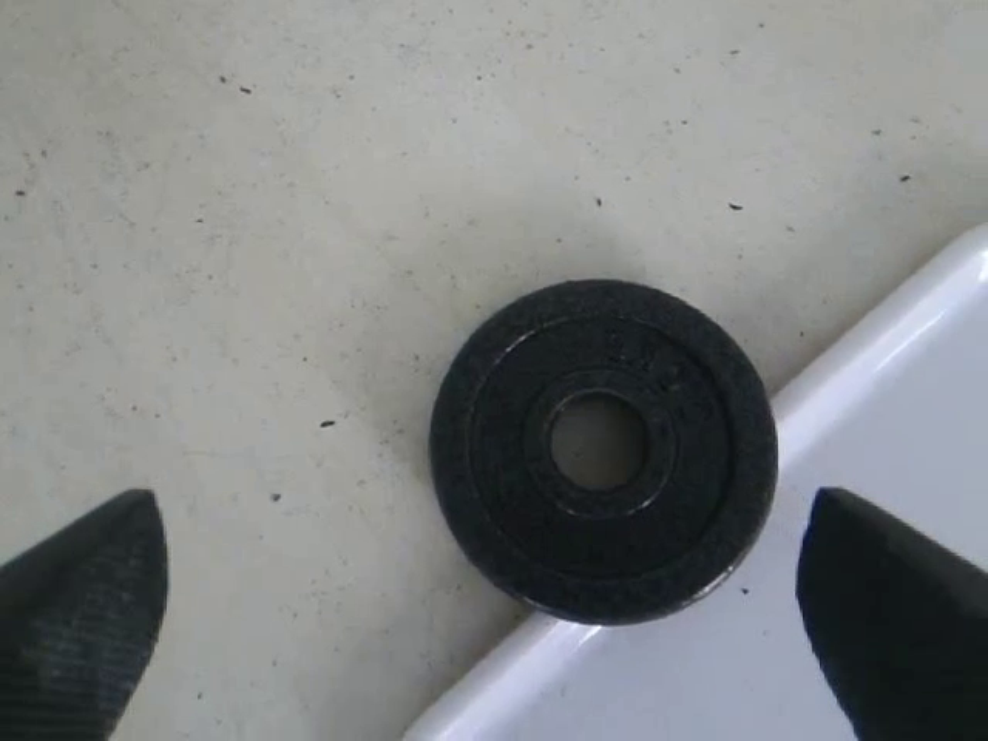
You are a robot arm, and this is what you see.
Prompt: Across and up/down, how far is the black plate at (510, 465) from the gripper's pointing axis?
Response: Right by 0.7 cm, down by 3.1 cm.

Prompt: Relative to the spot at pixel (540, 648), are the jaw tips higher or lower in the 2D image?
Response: Higher.

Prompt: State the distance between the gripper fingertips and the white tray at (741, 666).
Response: 13.0 cm.

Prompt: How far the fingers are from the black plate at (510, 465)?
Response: 8.4 cm.

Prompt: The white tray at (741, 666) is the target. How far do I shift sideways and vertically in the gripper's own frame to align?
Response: Right by 7.1 cm, down by 8.7 cm.

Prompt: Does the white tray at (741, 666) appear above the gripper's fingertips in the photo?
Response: No.

